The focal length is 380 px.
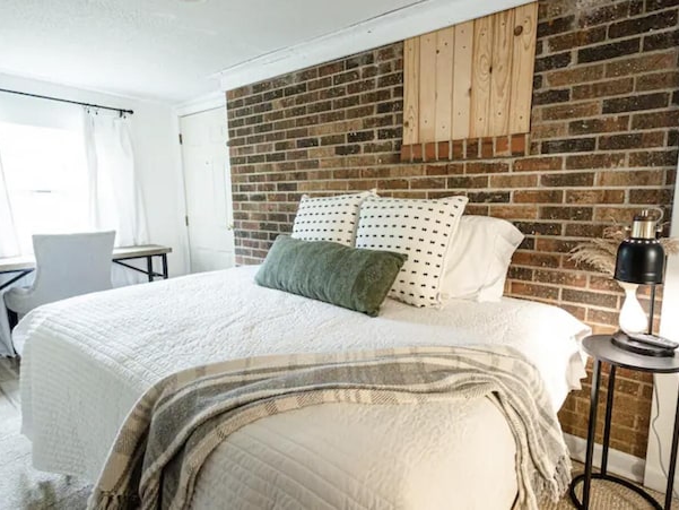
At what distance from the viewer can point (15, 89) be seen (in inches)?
119

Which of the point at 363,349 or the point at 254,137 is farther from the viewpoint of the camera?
the point at 254,137

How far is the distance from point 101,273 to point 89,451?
1998 mm

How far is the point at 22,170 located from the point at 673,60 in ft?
13.7

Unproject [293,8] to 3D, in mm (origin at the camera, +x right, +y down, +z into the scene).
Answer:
(-233, -1241, 1929)

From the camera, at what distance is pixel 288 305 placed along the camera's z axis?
1.57 meters

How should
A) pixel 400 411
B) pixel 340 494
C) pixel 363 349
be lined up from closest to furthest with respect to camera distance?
pixel 340 494
pixel 400 411
pixel 363 349

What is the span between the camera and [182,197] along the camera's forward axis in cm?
411

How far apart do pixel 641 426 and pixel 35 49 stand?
152 inches

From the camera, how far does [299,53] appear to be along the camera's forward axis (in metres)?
2.48

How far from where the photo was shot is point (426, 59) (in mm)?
1973

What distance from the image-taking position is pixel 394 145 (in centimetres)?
216

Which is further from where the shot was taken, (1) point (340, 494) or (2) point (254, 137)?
(2) point (254, 137)

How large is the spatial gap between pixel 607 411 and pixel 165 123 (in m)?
4.28

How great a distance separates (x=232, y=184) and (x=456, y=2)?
207 cm

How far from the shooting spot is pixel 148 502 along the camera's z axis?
2.61 ft

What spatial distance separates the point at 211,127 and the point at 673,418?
12.5 feet

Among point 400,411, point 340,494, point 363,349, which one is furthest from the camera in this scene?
point 363,349

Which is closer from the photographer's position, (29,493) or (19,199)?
(29,493)

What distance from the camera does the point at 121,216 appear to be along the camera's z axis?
3.64 metres

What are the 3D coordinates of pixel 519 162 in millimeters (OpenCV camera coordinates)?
(829, -427, 1764)

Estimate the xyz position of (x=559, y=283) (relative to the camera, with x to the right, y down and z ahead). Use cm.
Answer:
(99, 13, 171)

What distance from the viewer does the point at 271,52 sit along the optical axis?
253cm
